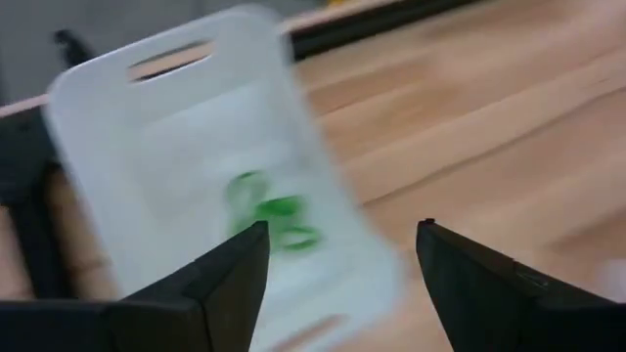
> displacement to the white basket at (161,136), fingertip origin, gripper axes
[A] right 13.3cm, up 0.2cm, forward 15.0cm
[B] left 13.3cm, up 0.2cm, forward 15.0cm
B
